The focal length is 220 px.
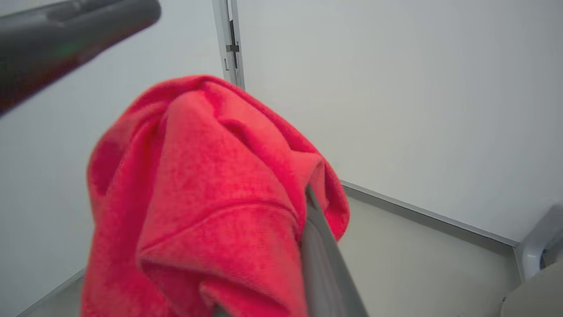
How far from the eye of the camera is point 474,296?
508 mm

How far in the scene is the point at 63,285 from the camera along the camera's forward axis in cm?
48.2

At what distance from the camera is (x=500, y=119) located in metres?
0.45

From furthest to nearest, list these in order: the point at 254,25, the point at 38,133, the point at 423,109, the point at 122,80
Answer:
1. the point at 254,25
2. the point at 423,109
3. the point at 122,80
4. the point at 38,133

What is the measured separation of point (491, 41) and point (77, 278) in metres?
1.06

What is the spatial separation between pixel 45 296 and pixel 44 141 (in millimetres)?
366

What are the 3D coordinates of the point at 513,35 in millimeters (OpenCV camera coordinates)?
(445, -233, 384)

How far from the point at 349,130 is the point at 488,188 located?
376 mm

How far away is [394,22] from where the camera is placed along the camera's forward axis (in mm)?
477

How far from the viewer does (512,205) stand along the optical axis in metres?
0.51

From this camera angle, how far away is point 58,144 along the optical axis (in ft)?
1.33

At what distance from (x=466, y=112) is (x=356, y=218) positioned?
0.43 meters

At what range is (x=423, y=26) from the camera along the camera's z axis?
453mm

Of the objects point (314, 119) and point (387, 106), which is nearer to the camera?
point (387, 106)

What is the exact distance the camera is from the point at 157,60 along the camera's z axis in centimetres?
51.7

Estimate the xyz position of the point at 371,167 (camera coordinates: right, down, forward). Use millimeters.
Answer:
(282, 31, 677)

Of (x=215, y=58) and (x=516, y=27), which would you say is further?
(x=215, y=58)

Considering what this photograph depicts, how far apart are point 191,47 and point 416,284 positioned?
85.8 cm

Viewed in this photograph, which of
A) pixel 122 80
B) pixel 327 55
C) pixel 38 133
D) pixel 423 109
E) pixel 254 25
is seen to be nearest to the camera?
pixel 38 133

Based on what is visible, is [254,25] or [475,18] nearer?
[475,18]

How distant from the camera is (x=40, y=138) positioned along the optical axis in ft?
1.25

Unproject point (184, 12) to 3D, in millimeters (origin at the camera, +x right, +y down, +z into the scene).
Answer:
(-244, -367, 534)

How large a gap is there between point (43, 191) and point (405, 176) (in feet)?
2.83
